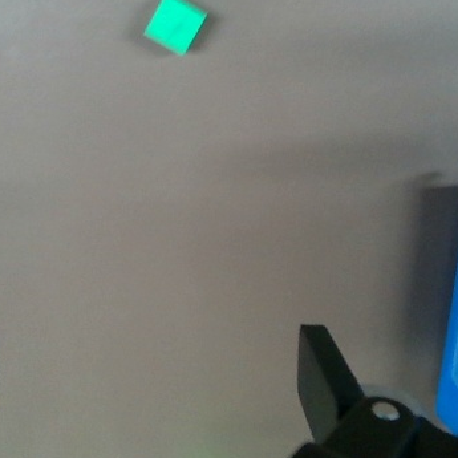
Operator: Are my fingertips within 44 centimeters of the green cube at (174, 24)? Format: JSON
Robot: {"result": true}
